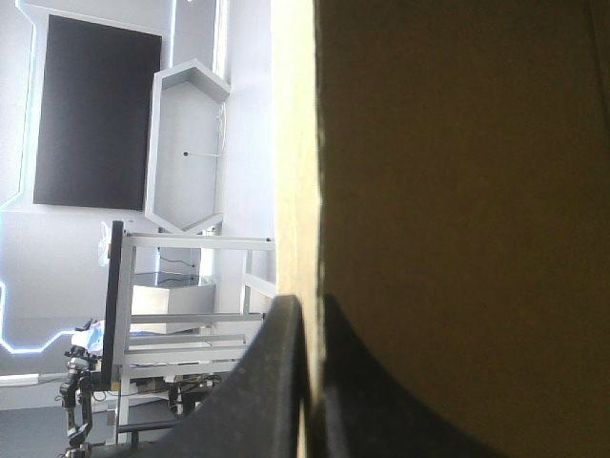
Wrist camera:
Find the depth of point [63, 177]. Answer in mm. 3765
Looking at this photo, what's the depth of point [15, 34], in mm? 3811
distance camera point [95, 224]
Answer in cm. 380.1
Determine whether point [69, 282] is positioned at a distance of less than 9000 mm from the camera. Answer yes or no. Yes.
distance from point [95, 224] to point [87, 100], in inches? 40.2
